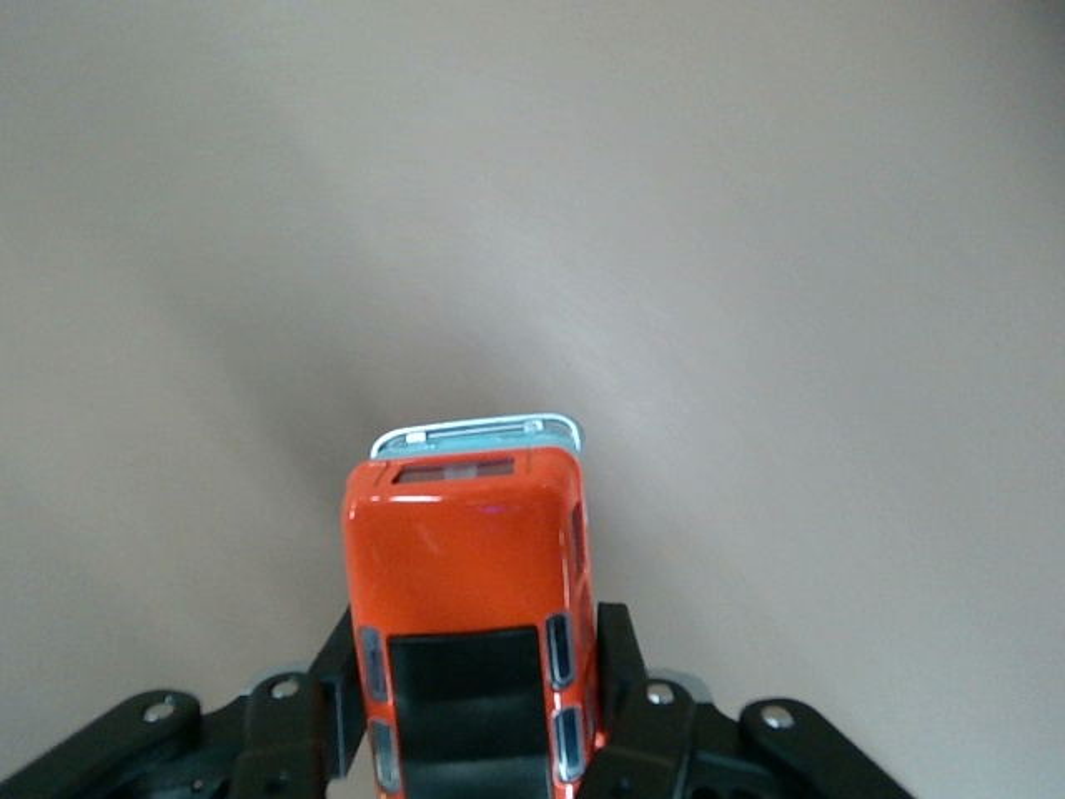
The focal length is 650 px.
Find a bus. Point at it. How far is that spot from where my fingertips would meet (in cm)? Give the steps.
Where the fingertips would meet: pixel (494, 636), depth ~ 16.4 cm
Bus: pixel (463, 511), depth ~ 11.7 cm
Ahead = object depth - fingertip depth = 11.7 - 16.4 = -4.7 cm
Right of the fingertips ~ -0.2 cm
Down from the fingertips ~ -4.0 cm
Straight-line distance = sqrt(ahead**2 + right**2 + down**2) = sqrt((-4.7)**2 + (-0.2)**2 + (-4.0)**2) = 6.2 cm
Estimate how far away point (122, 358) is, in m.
0.260
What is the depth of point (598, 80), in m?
0.259
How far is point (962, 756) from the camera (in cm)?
27.4
